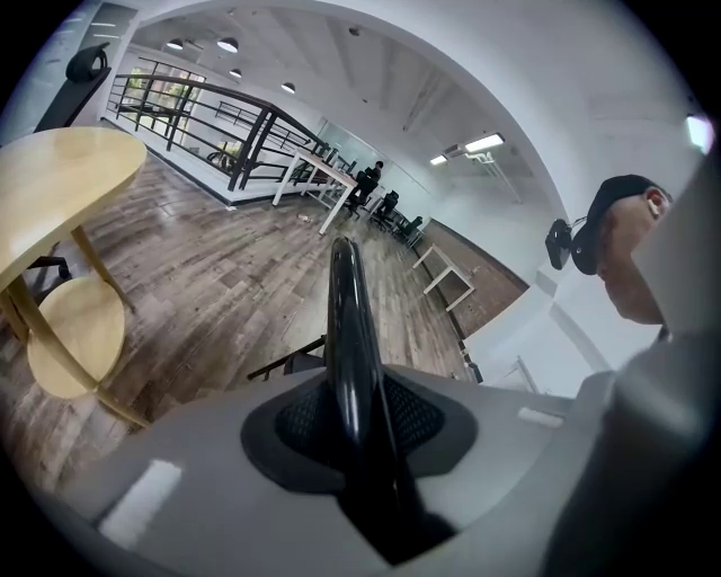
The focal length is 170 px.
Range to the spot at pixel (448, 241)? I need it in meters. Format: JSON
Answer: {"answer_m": 4.34}
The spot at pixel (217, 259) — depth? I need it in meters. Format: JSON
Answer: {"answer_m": 0.91}
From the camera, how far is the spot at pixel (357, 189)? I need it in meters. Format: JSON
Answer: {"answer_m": 3.57}
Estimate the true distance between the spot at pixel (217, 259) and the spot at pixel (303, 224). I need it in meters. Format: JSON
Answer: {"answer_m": 1.26}
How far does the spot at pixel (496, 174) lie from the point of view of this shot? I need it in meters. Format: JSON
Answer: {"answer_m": 2.52}
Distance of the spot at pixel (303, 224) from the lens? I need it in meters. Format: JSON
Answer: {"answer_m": 2.01}
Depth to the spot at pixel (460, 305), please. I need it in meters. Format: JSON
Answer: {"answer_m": 3.00}
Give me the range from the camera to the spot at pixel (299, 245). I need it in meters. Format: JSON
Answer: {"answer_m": 1.62}
